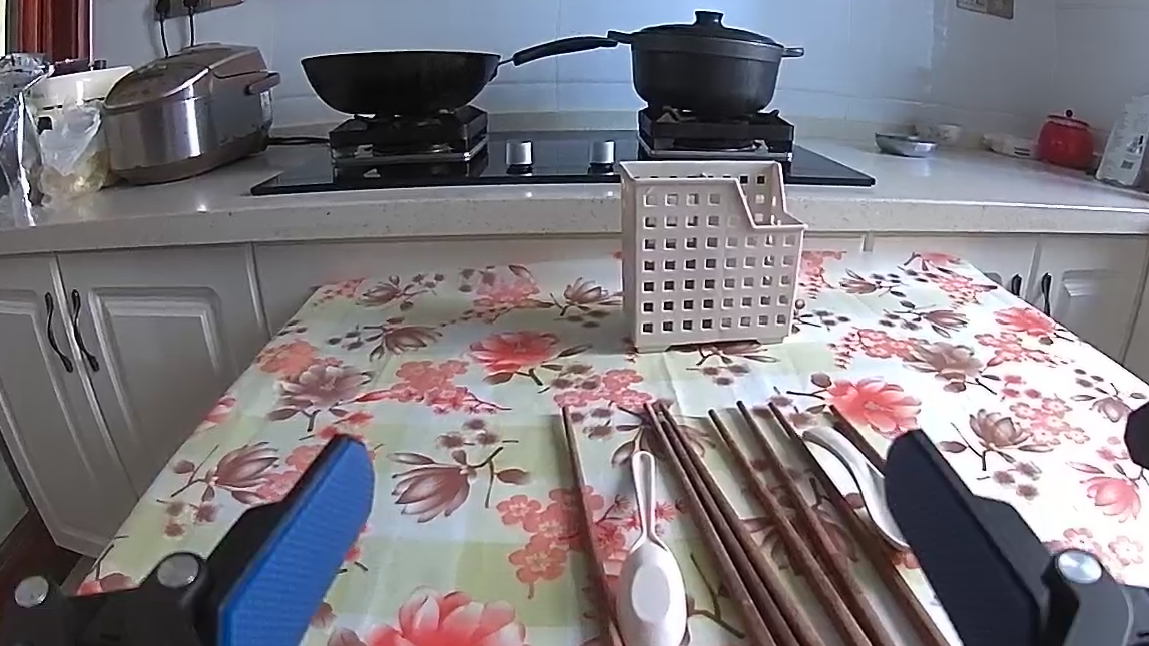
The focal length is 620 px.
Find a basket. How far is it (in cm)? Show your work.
Location: (711, 245)
Edge pixels: (622, 256), (800, 250)
Span in the image = √((800 − 622)² + (256 − 250)²) = 178 px
True span ≈ 15.0 cm
Depth = focal length × true span / span in the image = 620 × 15.0 / 178 = 52.2 cm
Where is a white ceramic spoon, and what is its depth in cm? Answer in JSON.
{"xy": [650, 594], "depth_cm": 25.2}
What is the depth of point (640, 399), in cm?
44.8
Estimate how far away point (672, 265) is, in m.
0.499
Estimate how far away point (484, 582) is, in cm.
27.4
